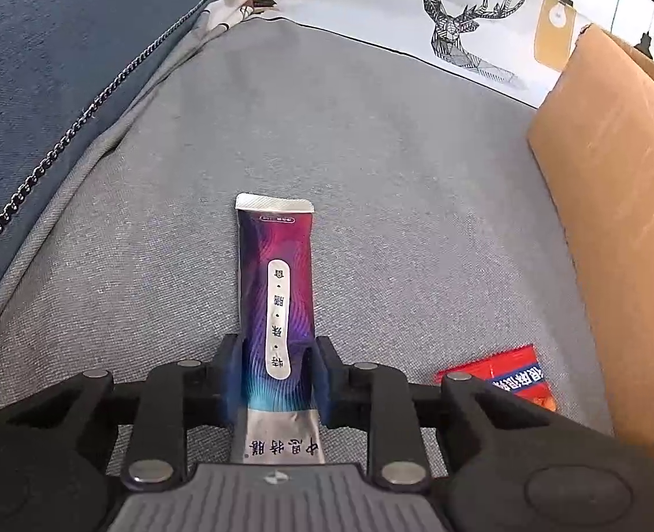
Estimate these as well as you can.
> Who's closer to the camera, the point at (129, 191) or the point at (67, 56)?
The point at (67, 56).
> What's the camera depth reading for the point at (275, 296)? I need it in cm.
16.5 centimeters.
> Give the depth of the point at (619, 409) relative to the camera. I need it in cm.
19.3 centimeters.
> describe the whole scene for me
A black gripper is closed around a slim purple and blue packet with a silver end, above a grey fabric surface. A small red packet lies to the right, next to a brown cardboard box. Dark blue material with a chain-like trim is at the upper left, and a geometric deer print on white shows at the top.
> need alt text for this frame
Black gripper jaws holding a slim, shiny packet over grey fabric beside a cardboard box.
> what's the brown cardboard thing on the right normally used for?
A cardboard box is normally used for storing or shipping things.
